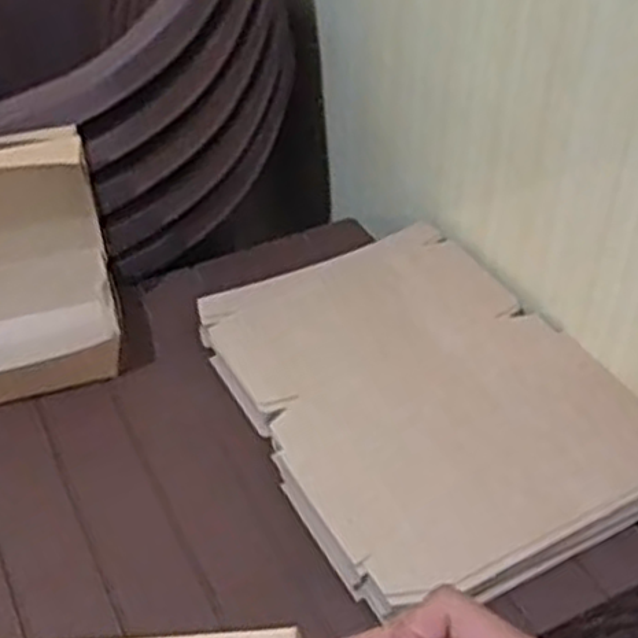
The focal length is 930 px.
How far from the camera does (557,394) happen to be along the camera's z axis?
2.280ft

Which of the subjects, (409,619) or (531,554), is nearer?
(409,619)

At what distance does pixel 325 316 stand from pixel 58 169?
0.24m

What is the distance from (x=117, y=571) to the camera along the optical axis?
60.8 centimetres

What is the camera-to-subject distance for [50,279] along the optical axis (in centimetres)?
77.8

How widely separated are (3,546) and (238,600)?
16.8 centimetres

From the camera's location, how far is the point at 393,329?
76.3 centimetres

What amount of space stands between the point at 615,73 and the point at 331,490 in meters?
0.34

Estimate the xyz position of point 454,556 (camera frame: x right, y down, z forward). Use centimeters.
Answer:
(8.7, 15.2, 59.6)

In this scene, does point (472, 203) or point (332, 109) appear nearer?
point (472, 203)

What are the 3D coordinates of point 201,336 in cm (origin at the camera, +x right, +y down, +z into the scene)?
(-9.7, 1.5, 76.8)

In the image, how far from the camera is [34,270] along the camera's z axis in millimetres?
771

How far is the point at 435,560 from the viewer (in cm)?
59.2

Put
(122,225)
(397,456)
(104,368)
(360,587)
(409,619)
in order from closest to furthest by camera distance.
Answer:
(409,619)
(360,587)
(397,456)
(104,368)
(122,225)

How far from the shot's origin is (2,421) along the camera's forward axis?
2.339ft

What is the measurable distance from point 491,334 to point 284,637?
1.303ft

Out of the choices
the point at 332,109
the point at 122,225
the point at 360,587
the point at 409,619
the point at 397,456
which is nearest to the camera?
the point at 409,619

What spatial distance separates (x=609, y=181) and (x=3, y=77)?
32.97 inches

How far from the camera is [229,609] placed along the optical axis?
58.2cm

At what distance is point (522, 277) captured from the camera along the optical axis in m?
0.78

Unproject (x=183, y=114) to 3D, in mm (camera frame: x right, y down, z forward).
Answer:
(-119, -180, 823)

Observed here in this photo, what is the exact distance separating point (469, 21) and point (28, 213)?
0.38 metres

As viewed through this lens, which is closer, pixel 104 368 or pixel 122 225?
pixel 104 368
